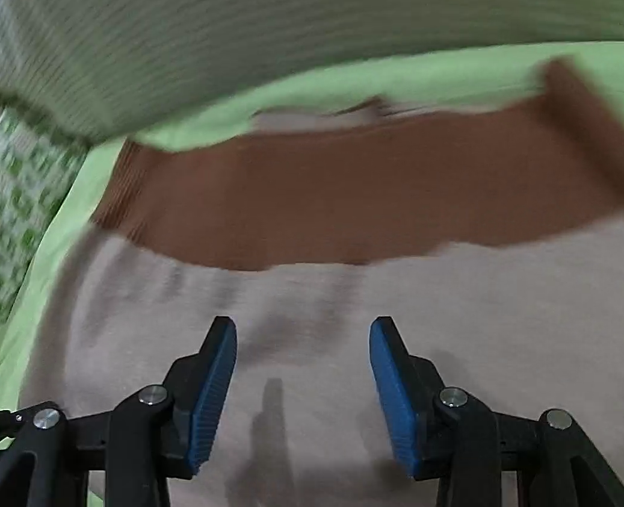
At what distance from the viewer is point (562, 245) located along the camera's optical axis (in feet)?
0.474

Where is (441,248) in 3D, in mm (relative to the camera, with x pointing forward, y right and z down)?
(171, 63, -2)

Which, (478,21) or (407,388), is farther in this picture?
(478,21)

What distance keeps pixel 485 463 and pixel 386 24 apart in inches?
9.86

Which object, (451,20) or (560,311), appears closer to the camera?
(560,311)

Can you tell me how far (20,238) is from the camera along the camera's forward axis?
0.440 metres

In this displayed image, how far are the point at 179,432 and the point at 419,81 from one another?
0.234 m

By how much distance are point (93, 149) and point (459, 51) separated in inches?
18.74

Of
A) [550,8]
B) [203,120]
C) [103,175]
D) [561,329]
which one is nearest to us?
[561,329]

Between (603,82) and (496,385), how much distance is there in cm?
18.6

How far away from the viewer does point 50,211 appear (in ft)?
1.477

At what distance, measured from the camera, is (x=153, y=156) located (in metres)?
0.283

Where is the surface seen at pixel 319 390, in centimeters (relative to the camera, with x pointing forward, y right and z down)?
(16.3, 0.3, 6.3)

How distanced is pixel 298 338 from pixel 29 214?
50.2 centimetres

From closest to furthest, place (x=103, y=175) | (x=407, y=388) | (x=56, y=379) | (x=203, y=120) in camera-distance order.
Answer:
1. (x=407, y=388)
2. (x=56, y=379)
3. (x=203, y=120)
4. (x=103, y=175)

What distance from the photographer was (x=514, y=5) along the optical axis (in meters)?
0.167

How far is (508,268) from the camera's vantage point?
0.153 metres

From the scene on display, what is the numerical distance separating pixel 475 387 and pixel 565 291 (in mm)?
58

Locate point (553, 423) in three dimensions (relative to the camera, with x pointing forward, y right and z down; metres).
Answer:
(0.069, 0.058, 0.042)

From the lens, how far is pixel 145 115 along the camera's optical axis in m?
0.369

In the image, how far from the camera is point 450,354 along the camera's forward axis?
0.485 ft

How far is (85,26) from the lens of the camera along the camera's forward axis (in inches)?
9.93

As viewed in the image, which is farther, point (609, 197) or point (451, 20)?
point (451, 20)
